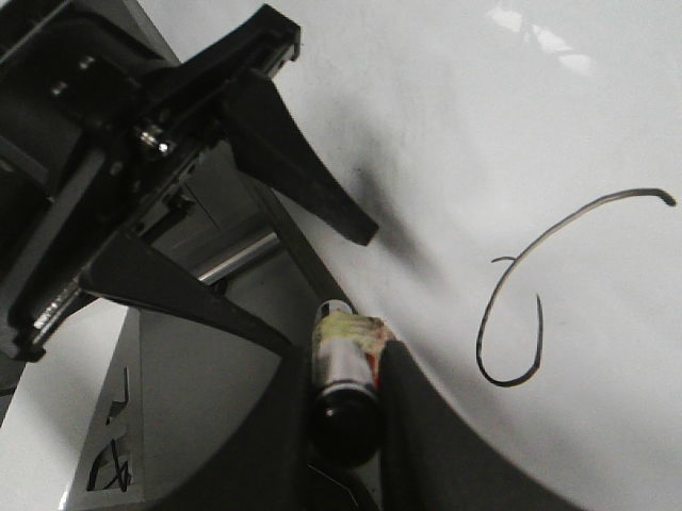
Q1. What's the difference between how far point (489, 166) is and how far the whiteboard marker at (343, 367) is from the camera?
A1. 14.6 cm

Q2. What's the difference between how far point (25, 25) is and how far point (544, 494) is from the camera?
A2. 11.1 cm

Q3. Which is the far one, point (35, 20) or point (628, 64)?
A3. point (628, 64)

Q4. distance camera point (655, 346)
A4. 19.5 cm

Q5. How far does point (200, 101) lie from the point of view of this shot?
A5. 18.9 cm

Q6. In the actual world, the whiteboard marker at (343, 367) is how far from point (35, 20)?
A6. 15.6 cm

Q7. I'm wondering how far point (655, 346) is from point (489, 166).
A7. 10.4 cm

